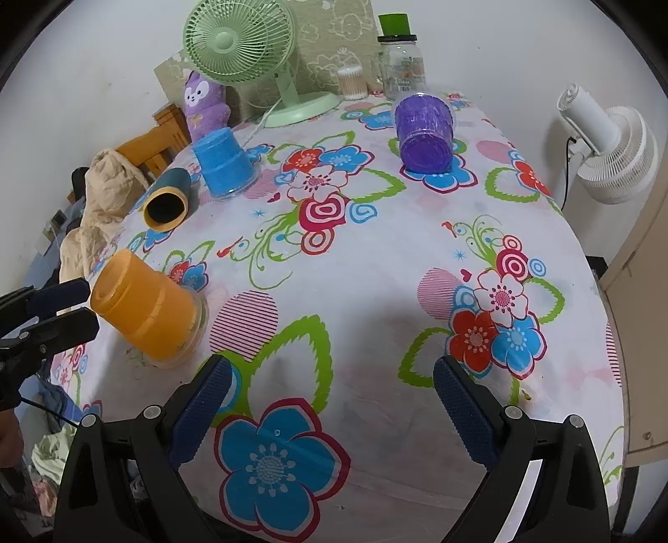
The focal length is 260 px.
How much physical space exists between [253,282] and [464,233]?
17.3 cm

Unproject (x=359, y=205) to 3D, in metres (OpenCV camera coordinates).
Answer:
(0.025, -0.072, 0.223)

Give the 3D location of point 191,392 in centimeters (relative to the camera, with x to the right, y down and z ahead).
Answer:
(-5.1, 3.9, 7.8)

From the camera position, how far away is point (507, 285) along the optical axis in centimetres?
14.6

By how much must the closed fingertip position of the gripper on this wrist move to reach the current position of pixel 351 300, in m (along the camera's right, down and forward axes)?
(0.012, -0.027, 0.041)

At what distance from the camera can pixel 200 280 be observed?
0.724 feet

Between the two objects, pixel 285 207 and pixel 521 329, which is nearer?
pixel 521 329

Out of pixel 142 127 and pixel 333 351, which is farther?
pixel 142 127

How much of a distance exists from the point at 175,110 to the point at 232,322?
716mm

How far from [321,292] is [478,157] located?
0.791 ft

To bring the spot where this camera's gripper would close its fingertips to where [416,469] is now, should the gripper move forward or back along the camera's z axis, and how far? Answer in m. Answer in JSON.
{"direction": "back", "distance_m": 0.027}

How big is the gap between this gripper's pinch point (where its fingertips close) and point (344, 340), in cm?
2.7

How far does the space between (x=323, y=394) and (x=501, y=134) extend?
39.8 centimetres

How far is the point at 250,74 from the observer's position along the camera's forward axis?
1.053ft

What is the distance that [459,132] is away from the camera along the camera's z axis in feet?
0.906

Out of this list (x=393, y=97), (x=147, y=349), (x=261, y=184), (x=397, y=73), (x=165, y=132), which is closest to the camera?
(x=147, y=349)

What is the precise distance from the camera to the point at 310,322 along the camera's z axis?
0.553 ft

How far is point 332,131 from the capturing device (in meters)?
0.343

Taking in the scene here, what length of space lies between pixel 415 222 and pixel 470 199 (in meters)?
0.062

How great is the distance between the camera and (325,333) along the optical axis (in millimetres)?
161

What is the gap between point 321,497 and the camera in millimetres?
104

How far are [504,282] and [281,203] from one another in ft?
0.720

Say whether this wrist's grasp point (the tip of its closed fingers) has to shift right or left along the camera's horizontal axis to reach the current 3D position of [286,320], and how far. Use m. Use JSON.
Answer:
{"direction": "left", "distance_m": 0.032}

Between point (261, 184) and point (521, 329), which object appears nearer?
point (521, 329)

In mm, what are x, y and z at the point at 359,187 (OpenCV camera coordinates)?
(27, -97, 240)

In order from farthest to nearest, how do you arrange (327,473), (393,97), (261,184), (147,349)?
(393,97) > (261,184) > (147,349) > (327,473)

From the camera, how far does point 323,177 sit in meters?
0.266
